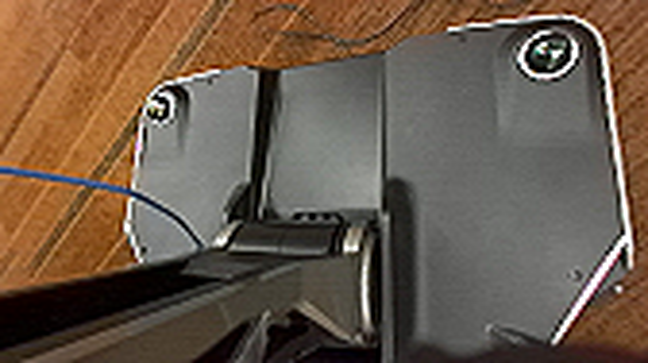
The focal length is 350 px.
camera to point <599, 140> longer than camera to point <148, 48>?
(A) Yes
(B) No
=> B
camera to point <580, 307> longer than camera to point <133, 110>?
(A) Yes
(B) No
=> B
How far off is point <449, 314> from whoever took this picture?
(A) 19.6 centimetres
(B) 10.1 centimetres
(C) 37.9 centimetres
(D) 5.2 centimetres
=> C
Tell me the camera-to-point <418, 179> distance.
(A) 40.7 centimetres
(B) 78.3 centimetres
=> A
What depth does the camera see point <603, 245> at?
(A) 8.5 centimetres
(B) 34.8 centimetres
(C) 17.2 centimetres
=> B
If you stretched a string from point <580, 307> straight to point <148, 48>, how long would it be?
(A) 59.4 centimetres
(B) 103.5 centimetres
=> B
